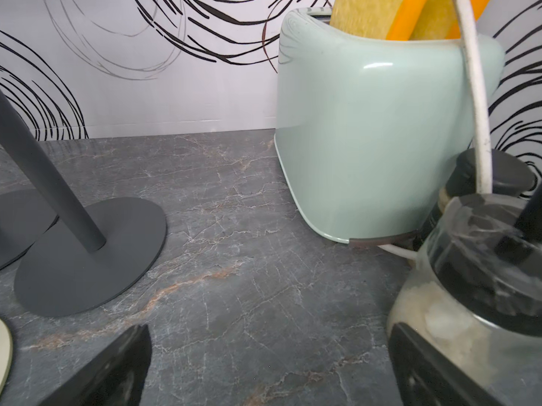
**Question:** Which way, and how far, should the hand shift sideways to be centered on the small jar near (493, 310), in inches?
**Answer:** Right 3.9 in

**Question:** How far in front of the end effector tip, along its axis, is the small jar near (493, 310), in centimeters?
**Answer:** 1.5 cm

